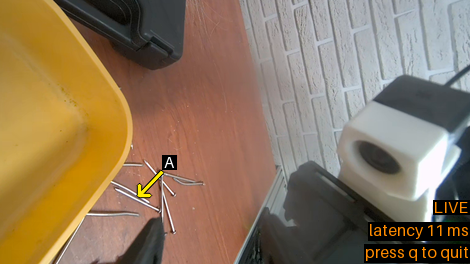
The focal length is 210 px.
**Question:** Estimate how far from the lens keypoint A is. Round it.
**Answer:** 26 centimetres

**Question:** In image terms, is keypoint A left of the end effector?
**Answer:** yes

